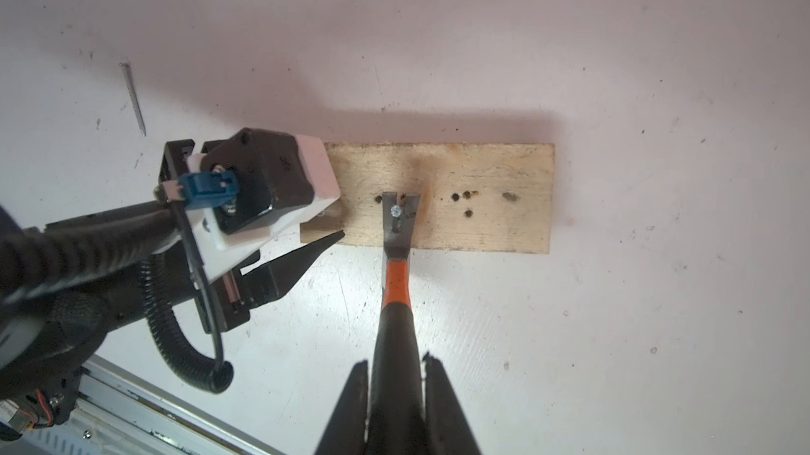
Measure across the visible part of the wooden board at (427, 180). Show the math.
Real size ~ 7.8 cm
Opposite edges: (425, 248), (429, 143)
Size in pixels = sqrt((429 - 425)**2 + (248 - 143)**2) = 105 px
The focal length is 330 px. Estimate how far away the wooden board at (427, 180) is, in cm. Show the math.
Distance from the camera = focal length * real size / size in pixels = 330 * 7.8 / 105 = 24.5 cm
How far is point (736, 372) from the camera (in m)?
0.280
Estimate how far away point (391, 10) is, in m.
0.290
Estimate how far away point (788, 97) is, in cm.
25.6
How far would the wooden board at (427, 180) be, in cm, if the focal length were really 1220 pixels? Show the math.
Distance from the camera = focal length * real size / size in pixels = 1220 * 7.8 / 105 = 90.6 cm
